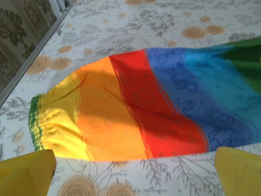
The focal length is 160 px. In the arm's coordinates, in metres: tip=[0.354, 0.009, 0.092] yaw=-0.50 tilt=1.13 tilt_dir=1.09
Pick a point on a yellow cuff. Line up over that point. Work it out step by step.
Yellow cuff: at (45, 122)
Where the gripper would land: (139, 182)
Offset right in the picture ≈ -0.098 m
Offset up in the picture ≈ 0.054 m
Picture right, in the arm's axes = (cos(yaw), sin(yaw)) = (cos(-0.50), sin(-0.50)) = (0.878, -0.479)
Picture up, in the arm's axes = (-sin(yaw), cos(yaw)) = (0.479, 0.878)
Move = offset right * picture right + offset up * picture up = -0.098 * (0.878, -0.479) + 0.054 * (0.479, 0.878) = (-0.060, 0.094) m
Goal = tip + move = (0.354, 0.009) + (-0.060, 0.094) = (0.294, 0.103) m
Length of the move = sqrt((-0.060)^2 + 0.094^2) = 0.112 m
Lined up already (within 0.02 m)? 0.112 >= 0.02, so no
